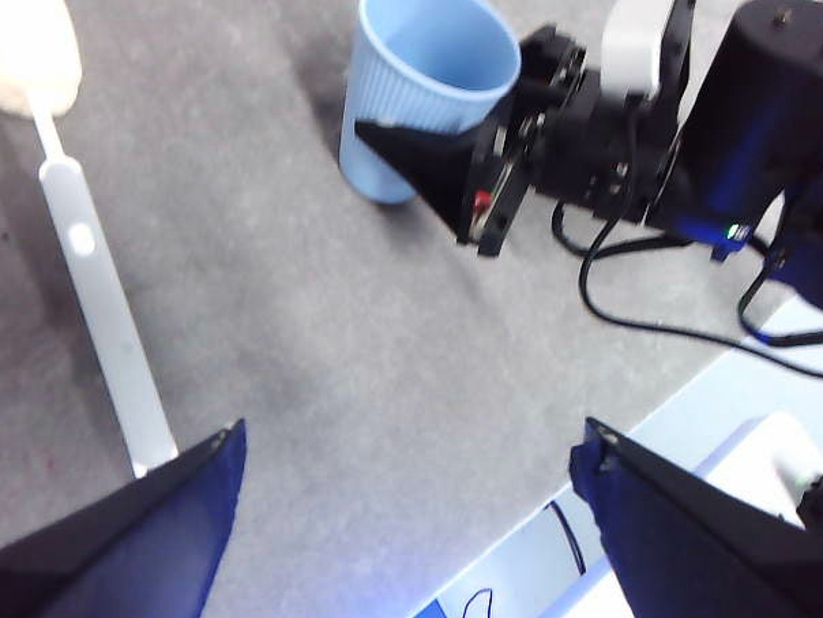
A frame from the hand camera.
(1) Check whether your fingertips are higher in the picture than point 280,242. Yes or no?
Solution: No
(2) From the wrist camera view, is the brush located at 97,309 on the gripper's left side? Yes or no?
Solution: Yes
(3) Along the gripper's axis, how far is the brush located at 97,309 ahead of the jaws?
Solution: About 17.3 cm
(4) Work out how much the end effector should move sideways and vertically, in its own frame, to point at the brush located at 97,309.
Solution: 15.1 cm left / 2.9 cm down
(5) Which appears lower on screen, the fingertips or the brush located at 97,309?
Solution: The fingertips
